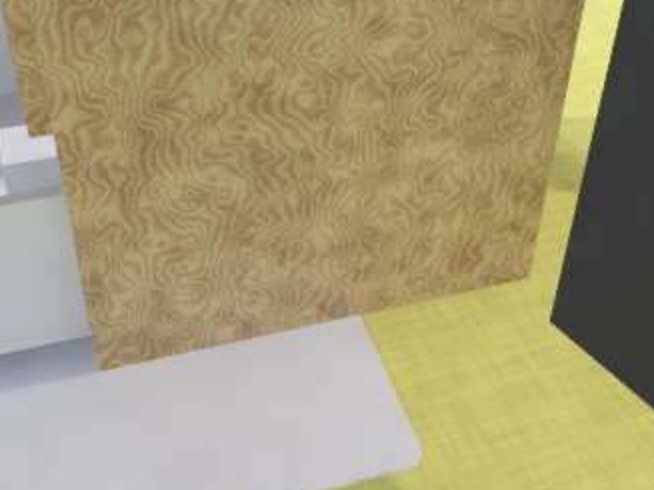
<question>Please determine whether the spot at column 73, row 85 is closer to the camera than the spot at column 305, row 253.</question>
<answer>Yep</answer>
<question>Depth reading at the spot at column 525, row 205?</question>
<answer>0.635 meters</answer>
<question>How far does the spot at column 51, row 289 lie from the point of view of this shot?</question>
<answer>0.591 meters</answer>
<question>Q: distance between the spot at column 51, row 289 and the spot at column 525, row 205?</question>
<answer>0.273 meters</answer>
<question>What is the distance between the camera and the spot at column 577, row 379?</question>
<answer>0.624 meters</answer>
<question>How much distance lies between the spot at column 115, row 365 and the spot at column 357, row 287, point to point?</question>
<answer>0.146 meters</answer>
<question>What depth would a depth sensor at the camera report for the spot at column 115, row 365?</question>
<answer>0.619 meters</answer>
